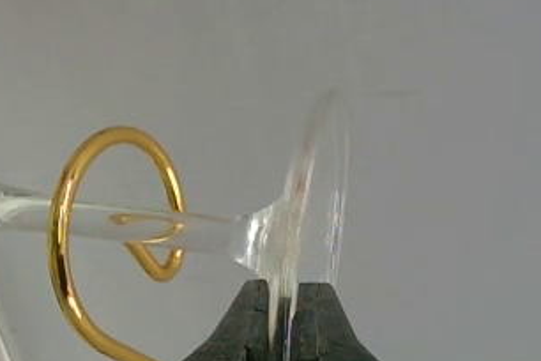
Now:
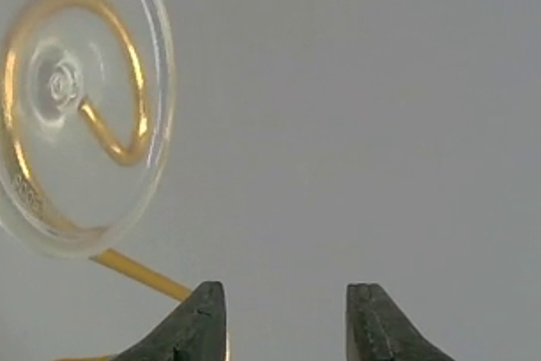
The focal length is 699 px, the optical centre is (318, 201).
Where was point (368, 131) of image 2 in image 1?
[409, 234]
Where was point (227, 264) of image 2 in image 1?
out of view
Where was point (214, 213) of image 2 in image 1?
hidden
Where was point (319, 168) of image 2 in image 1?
[362, 269]
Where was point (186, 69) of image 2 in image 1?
[237, 176]
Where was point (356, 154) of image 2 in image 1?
[398, 256]
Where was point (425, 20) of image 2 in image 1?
[460, 129]
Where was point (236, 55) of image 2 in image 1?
[283, 162]
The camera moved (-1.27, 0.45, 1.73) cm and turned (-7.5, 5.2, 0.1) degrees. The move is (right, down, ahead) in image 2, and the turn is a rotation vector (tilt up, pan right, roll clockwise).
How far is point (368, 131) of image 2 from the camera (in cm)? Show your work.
In image 1: (409, 234)
Lens distortion: small
Corrected for the turn = (409, 234) rotated by (7.5, -5.2, -0.1) degrees = (345, 142)
Disparity in x = 345 - 368 = -23 px
Pixels from centre = 345 - 318 = 27 px
Depth = (focal length * move right - pixels from centre * move ahead) / disparity = (699 * (-1.27) - 27 * 1.73) / (-23) = (-887.73 - 46.71) / (-23) = -934.44 / (-23) = 40.6 cm
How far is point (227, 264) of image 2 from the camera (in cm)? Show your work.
In image 1: out of view, so can't triangulate
Depth: about 46.4 cm
